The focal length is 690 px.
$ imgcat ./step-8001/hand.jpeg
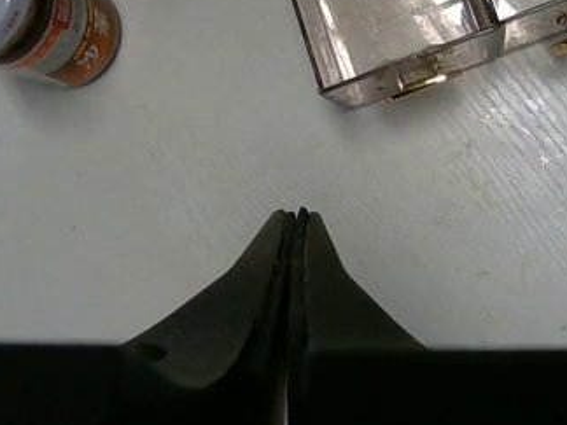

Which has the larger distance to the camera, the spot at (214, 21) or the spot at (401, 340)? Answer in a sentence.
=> My answer is the spot at (214, 21).
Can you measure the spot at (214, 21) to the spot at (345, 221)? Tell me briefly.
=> roughly 13.1 cm
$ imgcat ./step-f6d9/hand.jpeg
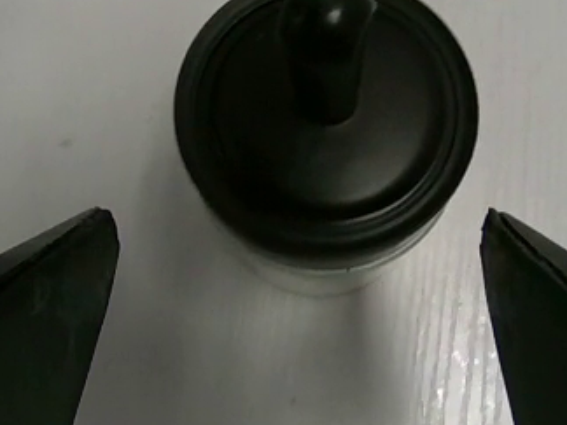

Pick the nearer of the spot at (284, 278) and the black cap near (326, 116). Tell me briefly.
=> The black cap near (326, 116).
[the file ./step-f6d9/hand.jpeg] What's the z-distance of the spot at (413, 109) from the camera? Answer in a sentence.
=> That's 13.2 cm.
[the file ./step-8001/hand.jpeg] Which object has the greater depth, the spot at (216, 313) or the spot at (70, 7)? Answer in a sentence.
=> The spot at (70, 7) is the more distant one.
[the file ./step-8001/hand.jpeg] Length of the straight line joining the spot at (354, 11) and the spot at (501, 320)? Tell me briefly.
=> Somewhere around 17.3 cm.
